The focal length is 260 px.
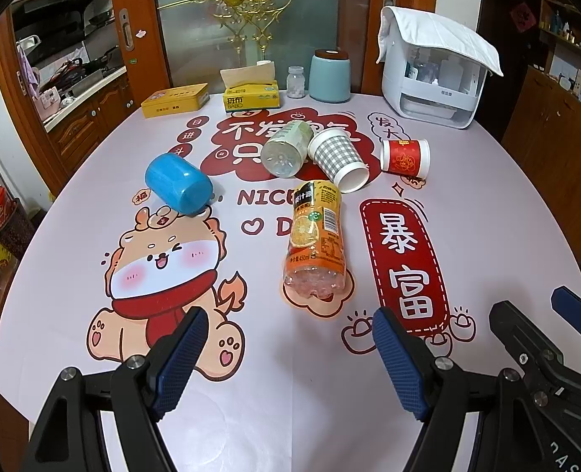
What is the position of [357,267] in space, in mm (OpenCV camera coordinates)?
(79, 37, 296)

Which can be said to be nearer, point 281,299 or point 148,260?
point 281,299

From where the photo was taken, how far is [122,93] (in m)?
1.346

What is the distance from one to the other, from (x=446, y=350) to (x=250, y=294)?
0.755ft

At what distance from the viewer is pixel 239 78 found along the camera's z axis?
1.721 ft

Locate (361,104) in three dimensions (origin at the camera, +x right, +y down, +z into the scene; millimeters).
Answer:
(191, -354, 608)

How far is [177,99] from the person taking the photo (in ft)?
1.842

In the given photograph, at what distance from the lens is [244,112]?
563 millimetres

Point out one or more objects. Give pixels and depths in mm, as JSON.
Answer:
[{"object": "yellow tin", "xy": [175, 100], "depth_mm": 565}, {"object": "small jar", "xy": [296, 82], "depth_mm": 588}, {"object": "orange juice bottle", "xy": [317, 236], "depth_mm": 248}, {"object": "red paper cup", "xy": [405, 157], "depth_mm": 369}, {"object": "white organiser", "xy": [436, 86], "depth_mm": 461}, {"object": "teal canister", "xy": [330, 75], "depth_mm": 541}]

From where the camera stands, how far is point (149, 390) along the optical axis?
2.39 inches

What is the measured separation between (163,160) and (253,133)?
21.6 centimetres

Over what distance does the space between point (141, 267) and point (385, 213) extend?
345 millimetres

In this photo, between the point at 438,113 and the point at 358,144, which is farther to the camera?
the point at 438,113

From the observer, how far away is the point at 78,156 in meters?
1.049

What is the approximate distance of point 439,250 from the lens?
31.2 cm

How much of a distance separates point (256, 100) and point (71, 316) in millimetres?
569

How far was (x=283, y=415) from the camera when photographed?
19.5 centimetres

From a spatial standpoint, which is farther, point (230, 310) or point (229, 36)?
point (229, 36)
